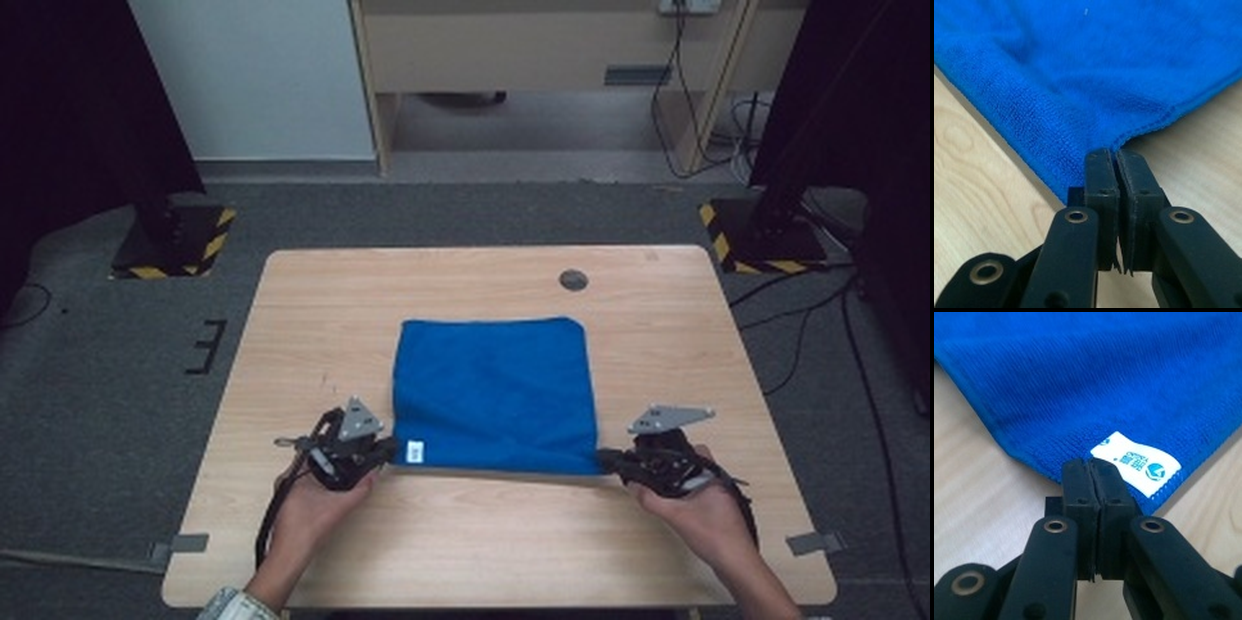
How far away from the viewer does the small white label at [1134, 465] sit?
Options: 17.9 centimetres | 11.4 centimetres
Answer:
11.4 centimetres
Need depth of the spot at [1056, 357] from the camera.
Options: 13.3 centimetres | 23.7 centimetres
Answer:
13.3 centimetres
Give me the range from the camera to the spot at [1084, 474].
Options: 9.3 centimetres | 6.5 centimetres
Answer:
9.3 centimetres
